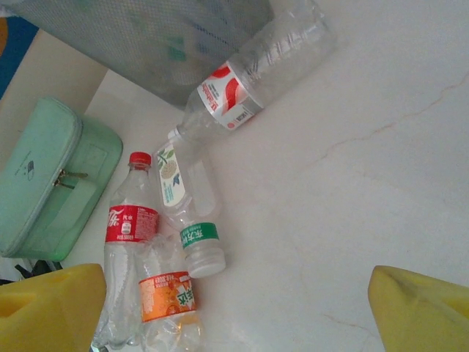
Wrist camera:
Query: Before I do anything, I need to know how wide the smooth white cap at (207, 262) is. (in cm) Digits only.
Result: 4
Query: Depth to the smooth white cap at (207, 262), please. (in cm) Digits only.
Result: 28
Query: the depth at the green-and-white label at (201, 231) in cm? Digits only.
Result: 30
